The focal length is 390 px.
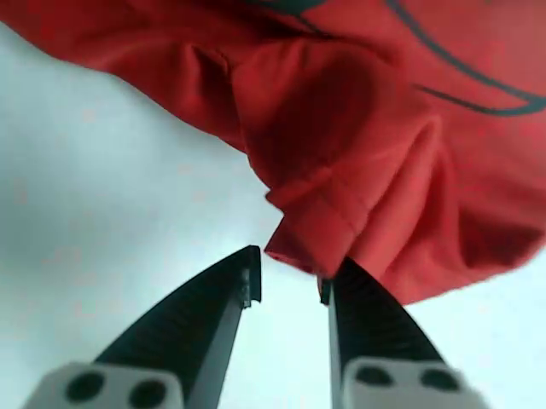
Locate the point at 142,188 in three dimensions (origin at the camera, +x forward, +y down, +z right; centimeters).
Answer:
(16.8, -0.4, -5.4)

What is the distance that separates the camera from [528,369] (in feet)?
0.66

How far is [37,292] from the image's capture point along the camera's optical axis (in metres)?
0.19

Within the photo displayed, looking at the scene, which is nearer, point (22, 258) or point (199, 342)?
point (199, 342)

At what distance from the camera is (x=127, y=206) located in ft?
0.56

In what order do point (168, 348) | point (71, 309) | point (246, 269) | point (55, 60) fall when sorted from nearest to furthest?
point (168, 348)
point (246, 269)
point (55, 60)
point (71, 309)

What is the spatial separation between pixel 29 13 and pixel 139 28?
0.04m

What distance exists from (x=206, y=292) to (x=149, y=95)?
0.08 meters

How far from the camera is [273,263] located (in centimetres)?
18.1

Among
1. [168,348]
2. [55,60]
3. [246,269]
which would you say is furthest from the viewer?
[55,60]

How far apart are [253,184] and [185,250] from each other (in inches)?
1.80

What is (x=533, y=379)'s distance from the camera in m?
0.20

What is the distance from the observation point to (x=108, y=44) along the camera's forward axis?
0.441ft

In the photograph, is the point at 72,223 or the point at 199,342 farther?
the point at 72,223

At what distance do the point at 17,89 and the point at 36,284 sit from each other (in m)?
0.09

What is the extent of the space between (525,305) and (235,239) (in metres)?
0.14

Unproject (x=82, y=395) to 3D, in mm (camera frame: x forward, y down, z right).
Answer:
(70, 35, -33)

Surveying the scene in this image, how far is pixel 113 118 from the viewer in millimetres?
157

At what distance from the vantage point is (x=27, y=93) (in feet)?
0.51

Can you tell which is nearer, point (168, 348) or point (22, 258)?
point (168, 348)

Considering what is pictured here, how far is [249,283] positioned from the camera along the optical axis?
123mm

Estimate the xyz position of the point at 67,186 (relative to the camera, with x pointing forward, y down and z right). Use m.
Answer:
(0.168, -0.005, -0.086)

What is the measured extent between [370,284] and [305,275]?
0.242 feet
